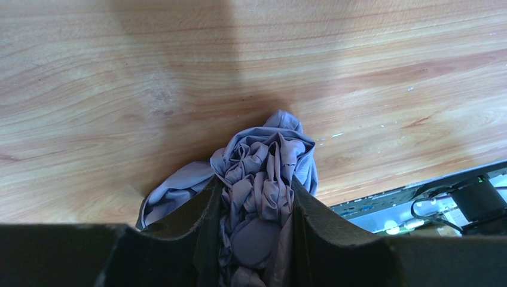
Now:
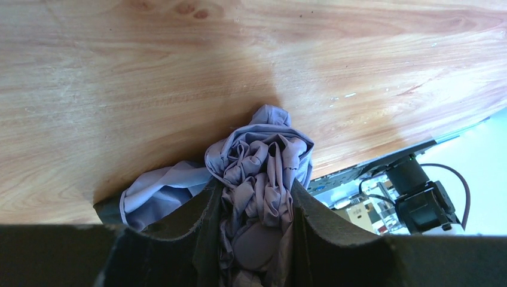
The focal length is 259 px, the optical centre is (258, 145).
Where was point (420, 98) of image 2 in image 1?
[441, 126]
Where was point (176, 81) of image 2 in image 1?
[168, 145]
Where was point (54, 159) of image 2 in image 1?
[108, 191]
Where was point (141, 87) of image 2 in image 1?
[147, 151]
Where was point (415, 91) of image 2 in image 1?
[426, 122]
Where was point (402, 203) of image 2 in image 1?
[472, 230]
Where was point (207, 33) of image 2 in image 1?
[177, 120]
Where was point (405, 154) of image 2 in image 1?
[473, 175]
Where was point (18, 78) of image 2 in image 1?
[79, 154]
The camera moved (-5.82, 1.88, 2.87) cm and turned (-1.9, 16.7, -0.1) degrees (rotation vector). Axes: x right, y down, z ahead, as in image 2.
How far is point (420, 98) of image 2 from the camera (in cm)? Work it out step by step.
Same point in image 1: (441, 126)
Lens distortion: small
Without the rotation = (441, 126) rotated by (1.9, -16.7, 0.1) degrees = (345, 121)
Disparity in x = 345 - 420 = -75 px
Pixels from centre = 345 - 258 = 87 px
Depth = (focal length * move right - pixels from centre * move ahead) / disparity = (259 * (-5.82) - 87 * 2.87) / (-75) = (-1507.38 - 249.69) / (-75) = -1757.07 / (-75) = 23.4 cm
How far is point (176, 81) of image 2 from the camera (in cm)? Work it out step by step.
Same point in image 1: (168, 145)
Lens distortion: small
Without the rotation = (168, 145) rotated by (1.9, -16.7, 0.1) degrees = (71, 135)
Disparity in x = 71 - 176 = -105 px
Pixels from centre = 71 - 258 = -187 px
Depth = (focal length * move right - pixels from centre * move ahead) / disparity = (259 * (-5.82) - (-187) * 2.87) / (-105) = (-1507.38 - (-536.69)) / (-105) = -970.69 / (-105) = 9.2 cm
